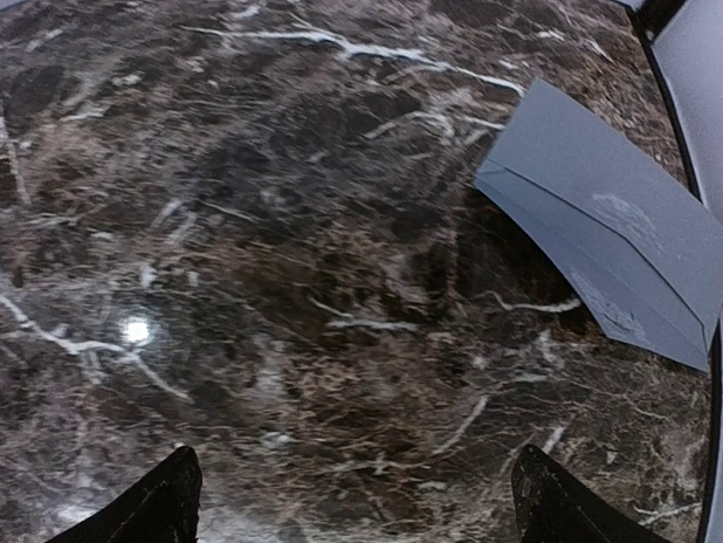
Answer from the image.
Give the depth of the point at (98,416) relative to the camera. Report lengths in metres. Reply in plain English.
In camera coordinates, the point at (98,416) has a depth of 0.194 m.

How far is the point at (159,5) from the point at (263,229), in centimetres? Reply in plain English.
A string stretched from the point at (159,5) to the point at (263,229) would measure 25.4 cm.

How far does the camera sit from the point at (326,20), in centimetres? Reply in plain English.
Relative to the camera, the point at (326,20) sits at a depth of 26.8 cm.

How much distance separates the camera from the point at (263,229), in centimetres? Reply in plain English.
The camera is separated from the point at (263,229) by 22.5 cm.

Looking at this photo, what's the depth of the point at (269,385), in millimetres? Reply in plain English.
The distance between the lens and the point at (269,385) is 204 mm.

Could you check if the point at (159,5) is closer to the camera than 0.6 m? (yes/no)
yes

